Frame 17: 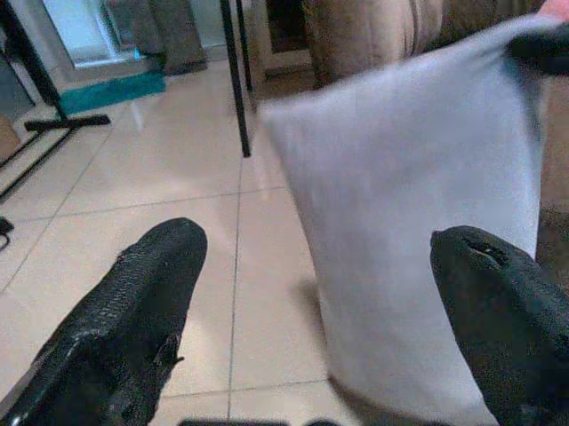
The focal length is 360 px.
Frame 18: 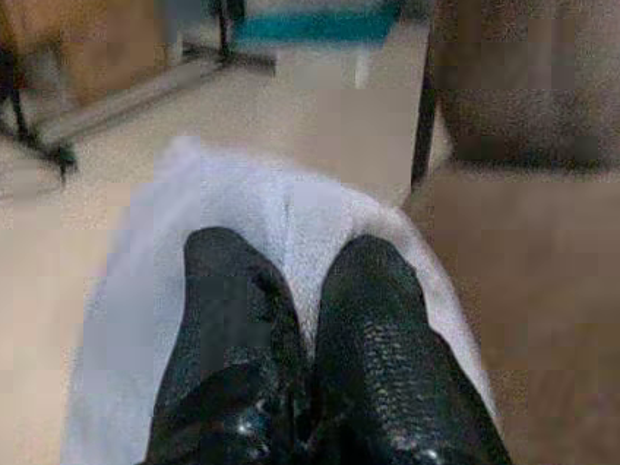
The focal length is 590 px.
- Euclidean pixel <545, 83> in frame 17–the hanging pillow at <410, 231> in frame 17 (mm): 148
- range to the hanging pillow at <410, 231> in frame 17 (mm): 326
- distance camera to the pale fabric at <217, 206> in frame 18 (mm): 90
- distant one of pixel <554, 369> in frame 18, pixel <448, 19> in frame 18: pixel <448, 19> in frame 18
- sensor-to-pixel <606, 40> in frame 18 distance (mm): 360
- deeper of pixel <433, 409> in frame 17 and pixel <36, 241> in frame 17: pixel <36, 241> in frame 17
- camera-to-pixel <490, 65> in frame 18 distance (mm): 377
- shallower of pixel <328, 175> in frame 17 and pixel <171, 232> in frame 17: pixel <171, 232> in frame 17
